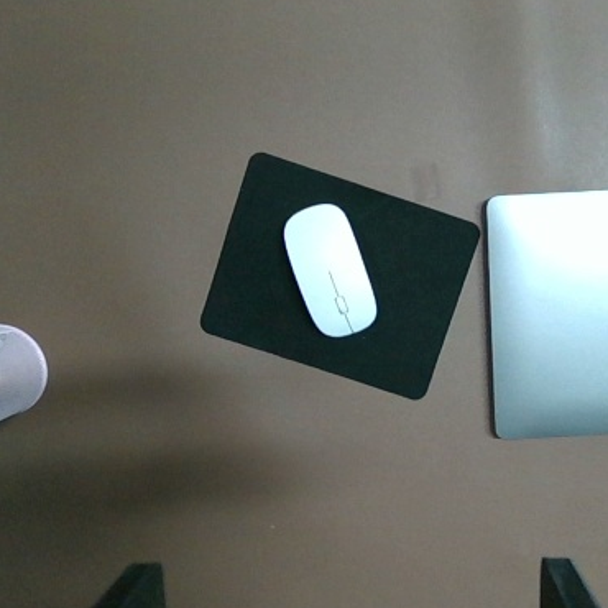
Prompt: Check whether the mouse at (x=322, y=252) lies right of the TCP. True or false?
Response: False.

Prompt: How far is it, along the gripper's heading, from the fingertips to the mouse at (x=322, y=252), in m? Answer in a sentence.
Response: The approach depth from the fingertips to the mouse at (x=322, y=252) is about 0.371 metres.

